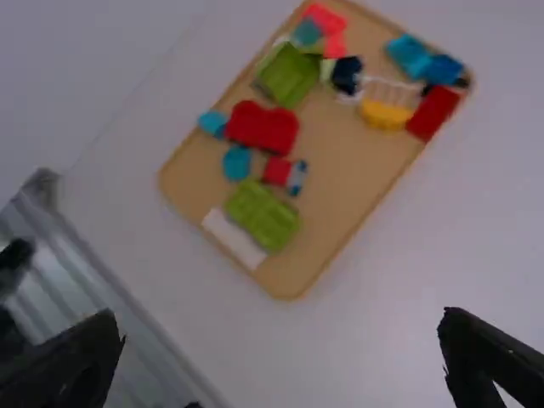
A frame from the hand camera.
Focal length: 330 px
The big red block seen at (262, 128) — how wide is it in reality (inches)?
2.1 in
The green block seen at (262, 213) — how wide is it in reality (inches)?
2.2 in
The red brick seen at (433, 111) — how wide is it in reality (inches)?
1.4 in
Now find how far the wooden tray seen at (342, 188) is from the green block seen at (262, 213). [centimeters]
10.7 cm
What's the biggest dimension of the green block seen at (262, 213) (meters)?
0.094 m
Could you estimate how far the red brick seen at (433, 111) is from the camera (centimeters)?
40.0 cm
